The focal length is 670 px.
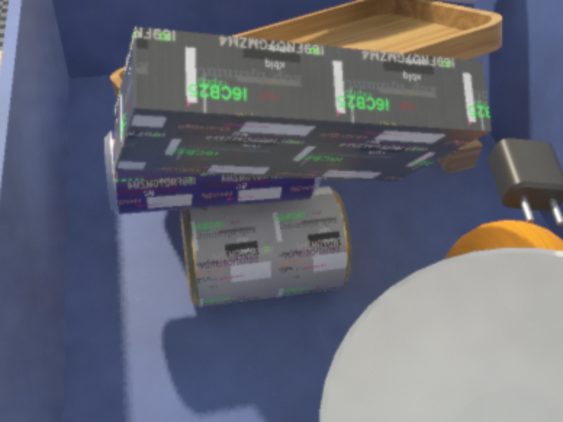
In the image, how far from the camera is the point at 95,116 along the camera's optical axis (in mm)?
620

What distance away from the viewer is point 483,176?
59.1 cm

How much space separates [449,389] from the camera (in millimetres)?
360

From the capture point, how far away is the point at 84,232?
20.55 inches

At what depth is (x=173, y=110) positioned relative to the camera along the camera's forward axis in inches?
11.02

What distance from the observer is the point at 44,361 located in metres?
0.377

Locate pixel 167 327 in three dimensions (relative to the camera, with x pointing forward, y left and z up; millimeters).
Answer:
(467, 80, -82)

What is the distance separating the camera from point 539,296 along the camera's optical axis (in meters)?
0.353

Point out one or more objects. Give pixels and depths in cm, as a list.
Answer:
- box [290,108]: 29.8 cm

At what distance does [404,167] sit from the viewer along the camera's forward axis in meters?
0.386

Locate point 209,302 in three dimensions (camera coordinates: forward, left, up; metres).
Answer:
(0.450, 0.049, -0.062)
